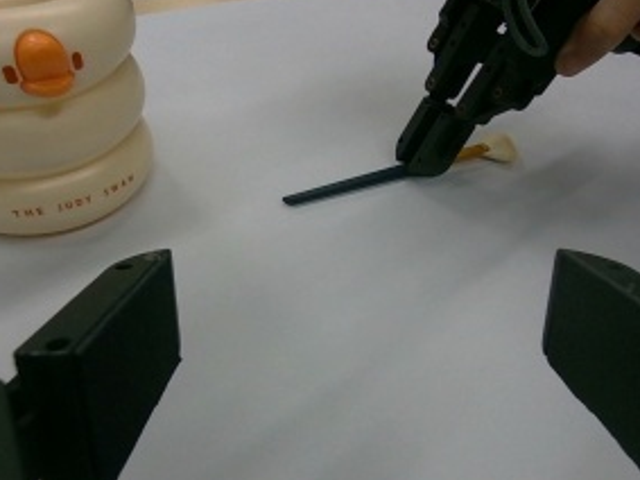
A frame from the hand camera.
> i need the depth for the surface at <401, 157>
(Unit: inches)
11.6 inches
> Where along the depth axis is the surface at <602, 164>, counting from the camera in inches?
13.1 inches
> What's the depth of the surface at <299, 379> in this frame in inches?
7.5 inches
